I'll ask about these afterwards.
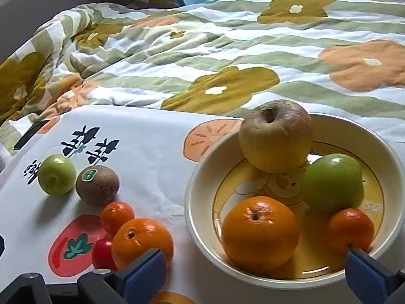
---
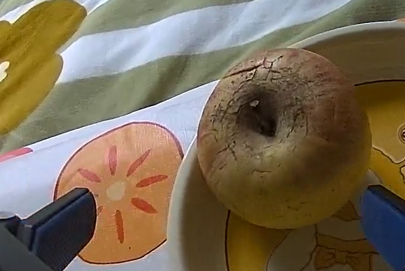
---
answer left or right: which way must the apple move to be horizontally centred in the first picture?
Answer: left
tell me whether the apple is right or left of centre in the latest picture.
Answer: right
